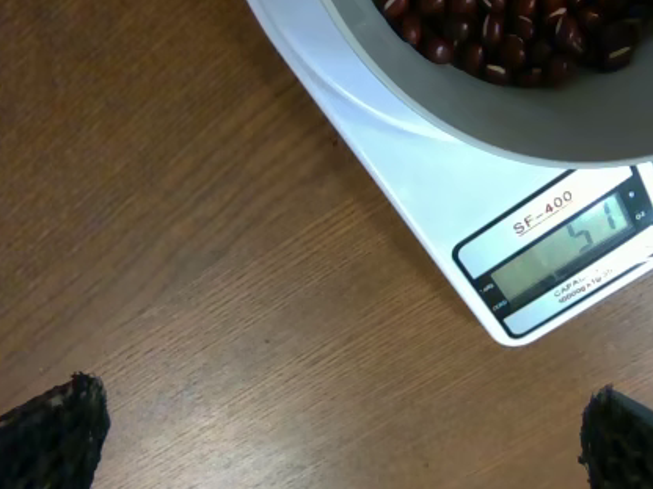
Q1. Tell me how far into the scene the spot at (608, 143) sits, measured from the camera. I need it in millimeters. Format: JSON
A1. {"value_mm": 102}

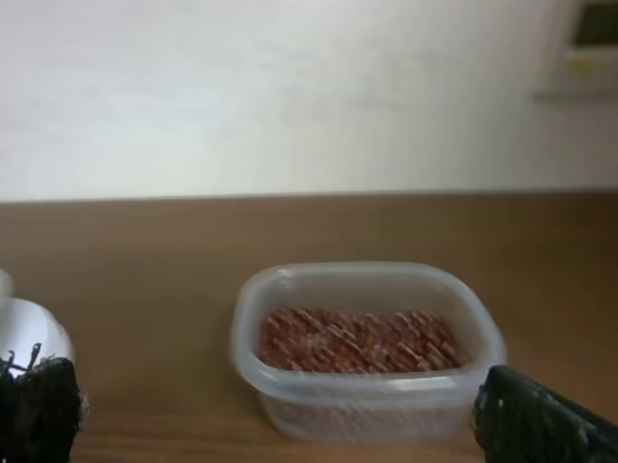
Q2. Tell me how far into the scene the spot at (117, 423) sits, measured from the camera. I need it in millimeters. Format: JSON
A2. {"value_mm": 282}

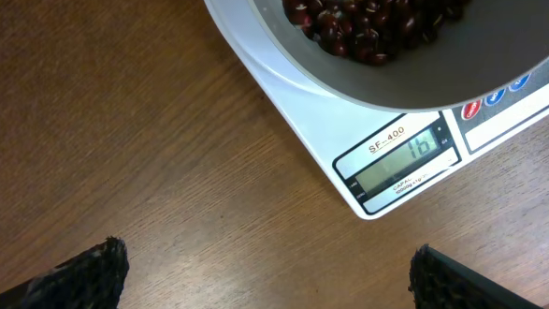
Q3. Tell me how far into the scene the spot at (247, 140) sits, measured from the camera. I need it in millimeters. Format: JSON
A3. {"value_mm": 192}

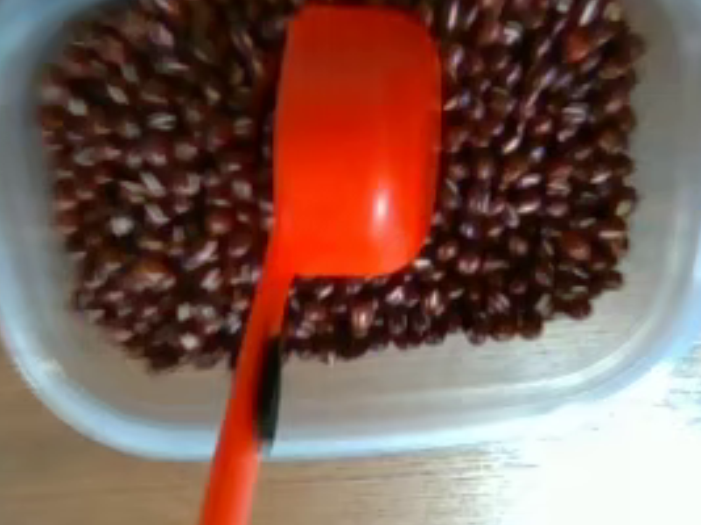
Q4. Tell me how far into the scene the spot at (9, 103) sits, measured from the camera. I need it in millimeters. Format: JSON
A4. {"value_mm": 172}

